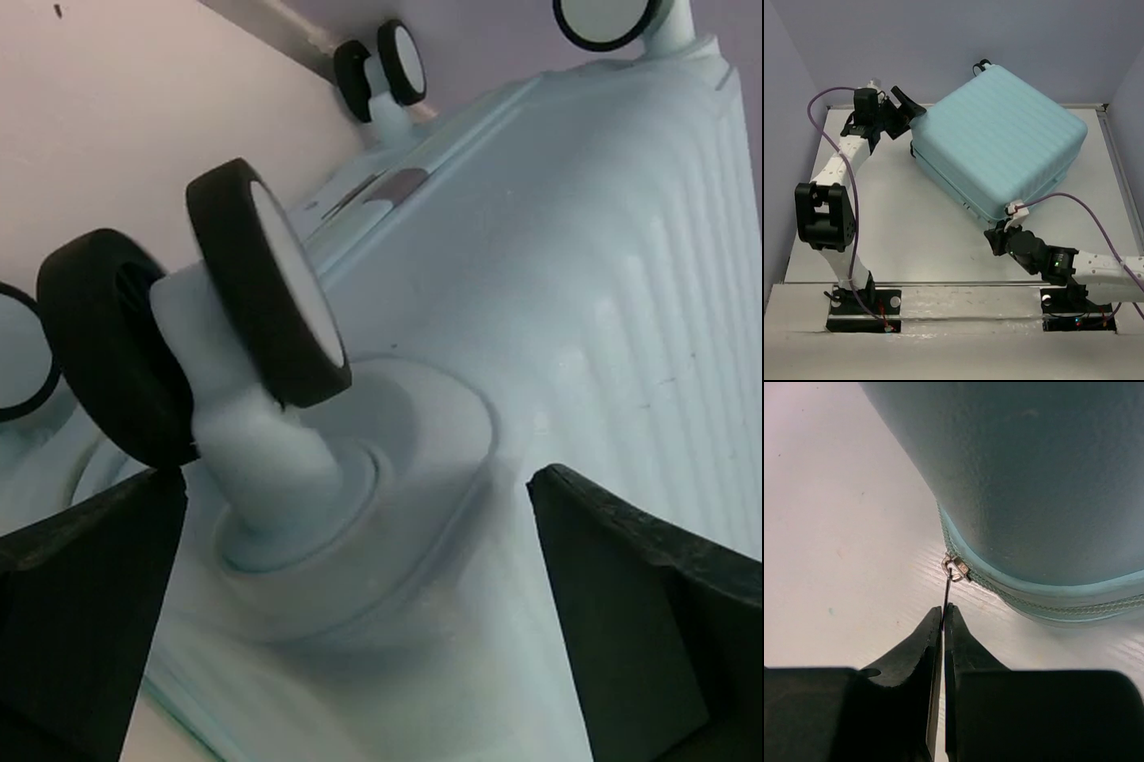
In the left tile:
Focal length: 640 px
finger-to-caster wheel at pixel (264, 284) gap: 58 millimetres
